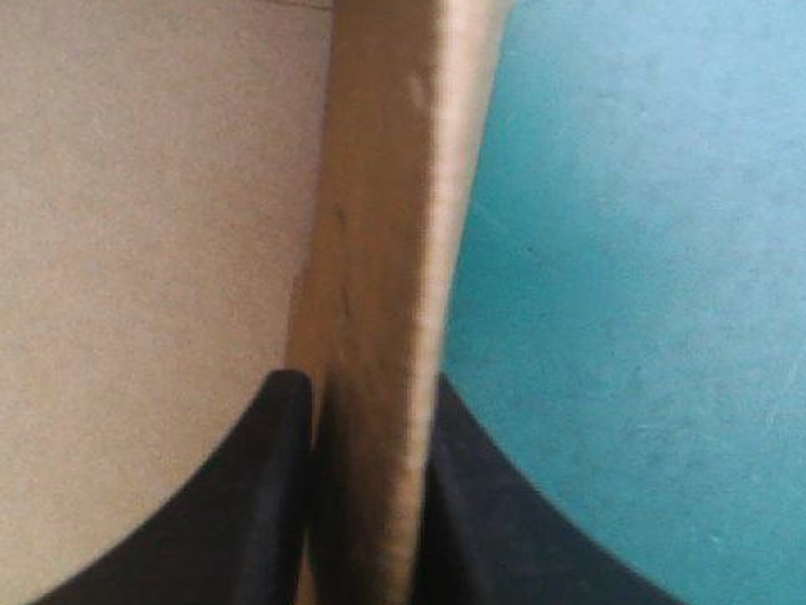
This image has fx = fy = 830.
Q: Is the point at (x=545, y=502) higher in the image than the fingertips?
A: no
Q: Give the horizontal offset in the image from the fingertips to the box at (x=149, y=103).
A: left by 4.1cm
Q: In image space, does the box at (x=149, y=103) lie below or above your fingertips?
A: above
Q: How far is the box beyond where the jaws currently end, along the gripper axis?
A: around 5.9cm
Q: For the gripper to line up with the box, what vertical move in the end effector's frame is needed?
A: up by 3.6cm
